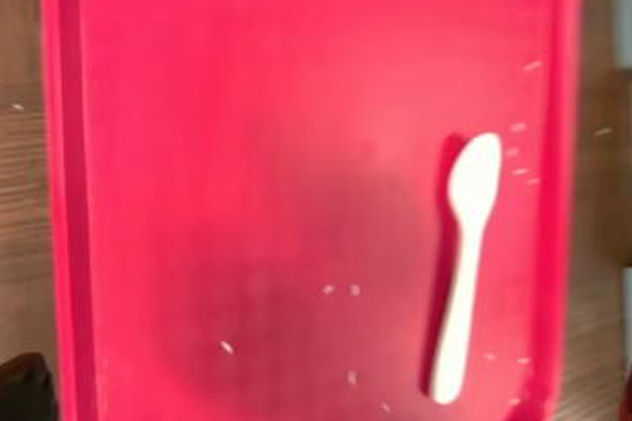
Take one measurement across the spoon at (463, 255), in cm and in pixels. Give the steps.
Real span ≈ 15.7 cm
Edge pixels: (442, 403), (480, 136)
Apparent span = √((480 - 442)² + (403 - 136)²) = 270 px
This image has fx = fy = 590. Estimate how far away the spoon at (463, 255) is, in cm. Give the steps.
Depth = focal length × real span / apparent span = 590 × 15.7 / 270 = 34.3 cm
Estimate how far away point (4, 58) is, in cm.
21.7
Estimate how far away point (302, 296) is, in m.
0.293
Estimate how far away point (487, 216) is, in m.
0.358
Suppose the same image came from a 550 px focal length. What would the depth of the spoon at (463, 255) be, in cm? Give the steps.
Depth = focal length × real span / apparent span = 550 × 15.7 / 270 = 32.0 cm
